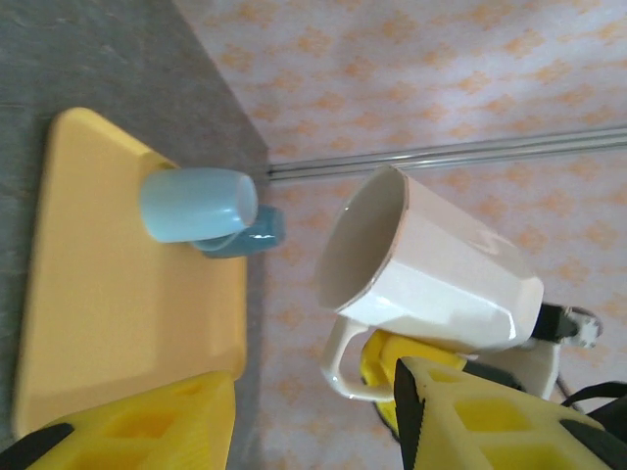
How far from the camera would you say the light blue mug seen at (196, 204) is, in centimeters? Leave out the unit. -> 39.0
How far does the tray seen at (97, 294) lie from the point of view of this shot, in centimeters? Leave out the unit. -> 33.6
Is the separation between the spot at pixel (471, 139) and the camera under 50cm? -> no
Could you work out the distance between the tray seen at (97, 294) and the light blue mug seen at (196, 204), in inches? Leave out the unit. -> 4.8
